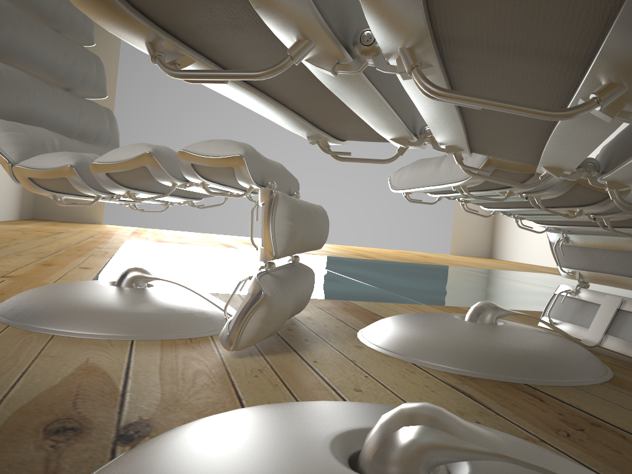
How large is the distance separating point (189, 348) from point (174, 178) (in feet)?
1.05

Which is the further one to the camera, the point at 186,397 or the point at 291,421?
the point at 186,397

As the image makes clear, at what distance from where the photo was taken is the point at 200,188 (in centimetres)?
119

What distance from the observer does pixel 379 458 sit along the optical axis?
1.38 feet

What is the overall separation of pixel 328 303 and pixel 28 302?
35.3 inches

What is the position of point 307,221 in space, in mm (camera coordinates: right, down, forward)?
(-17, 1, 1043)

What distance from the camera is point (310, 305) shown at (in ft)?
5.43

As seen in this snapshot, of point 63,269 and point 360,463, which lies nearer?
point 360,463

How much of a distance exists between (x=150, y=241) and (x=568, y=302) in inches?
128

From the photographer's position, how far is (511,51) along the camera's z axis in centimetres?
26

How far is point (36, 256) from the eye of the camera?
7.48ft

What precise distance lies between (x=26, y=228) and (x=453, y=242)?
214 inches

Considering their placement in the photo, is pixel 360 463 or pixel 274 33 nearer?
pixel 274 33

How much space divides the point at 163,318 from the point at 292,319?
40 centimetres

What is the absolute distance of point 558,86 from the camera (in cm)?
30

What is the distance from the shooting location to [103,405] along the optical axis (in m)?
0.67

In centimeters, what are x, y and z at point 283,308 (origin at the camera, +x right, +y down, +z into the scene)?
(-6, 16, 103)

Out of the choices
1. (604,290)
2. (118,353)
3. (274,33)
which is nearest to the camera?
(274,33)

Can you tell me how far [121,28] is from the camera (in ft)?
1.03

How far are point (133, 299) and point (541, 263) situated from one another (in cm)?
652

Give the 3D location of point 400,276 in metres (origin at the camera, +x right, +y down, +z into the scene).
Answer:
(0.48, 0.31, 3.09)

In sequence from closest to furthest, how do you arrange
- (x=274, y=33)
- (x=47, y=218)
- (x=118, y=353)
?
(x=274, y=33)
(x=118, y=353)
(x=47, y=218)

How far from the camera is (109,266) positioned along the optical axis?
7.07ft
